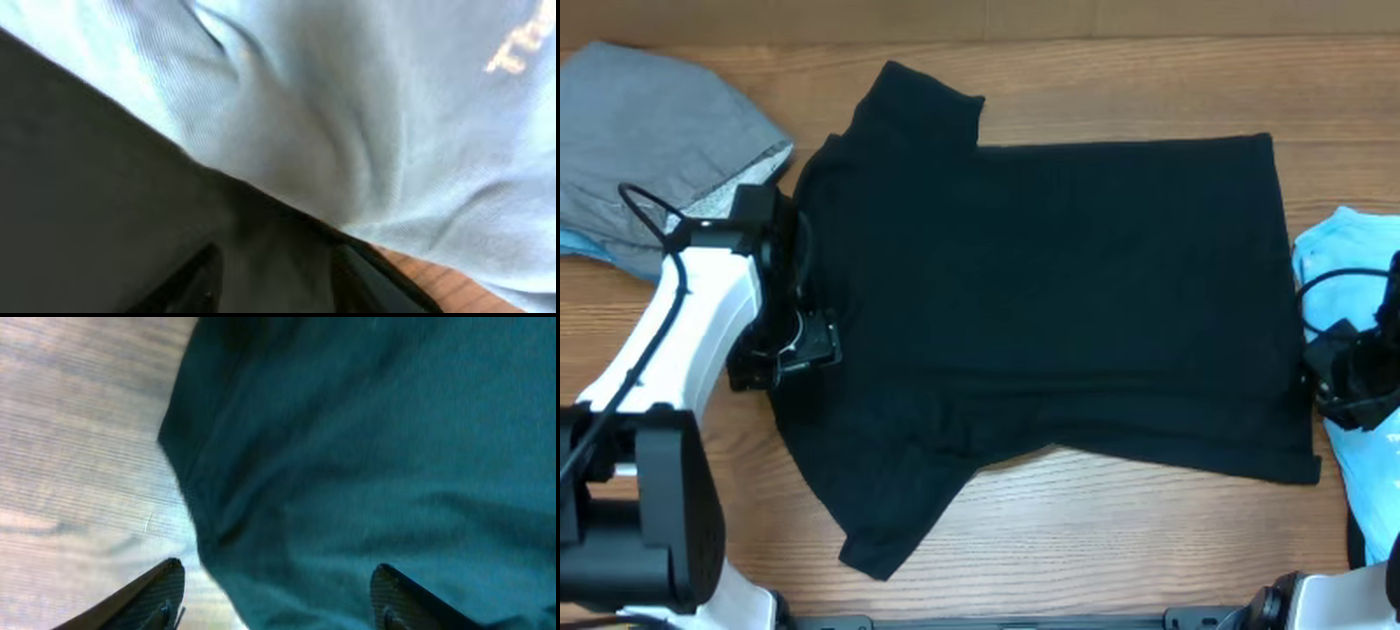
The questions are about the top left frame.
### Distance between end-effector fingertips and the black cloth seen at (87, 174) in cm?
The fingertips are 8.4 cm from the black cloth seen at (87, 174).

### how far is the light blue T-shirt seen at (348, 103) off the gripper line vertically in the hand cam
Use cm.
Offset is 5.2 cm up.

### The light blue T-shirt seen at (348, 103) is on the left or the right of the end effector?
Easy: right.

